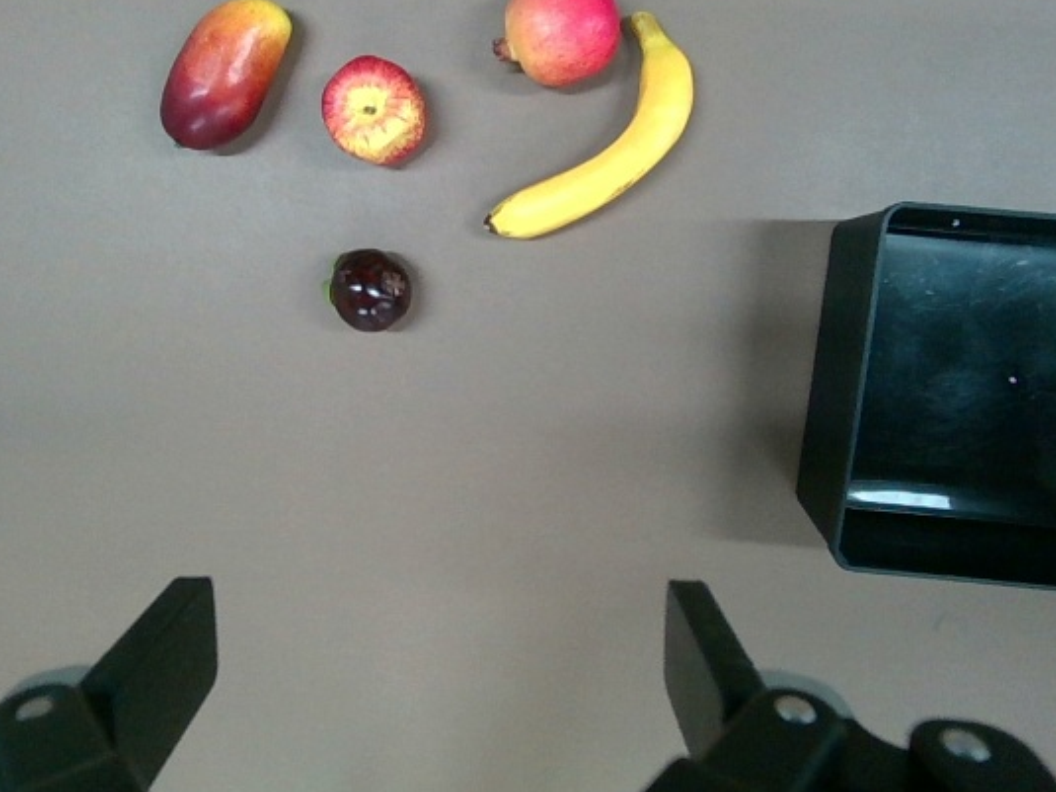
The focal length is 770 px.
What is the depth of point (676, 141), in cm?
57.1
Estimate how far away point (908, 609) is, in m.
0.609
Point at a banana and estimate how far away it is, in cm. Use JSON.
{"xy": [549, 204], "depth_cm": 54.9}
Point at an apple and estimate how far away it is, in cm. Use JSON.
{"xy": [374, 103], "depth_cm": 51.8}
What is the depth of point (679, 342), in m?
0.591
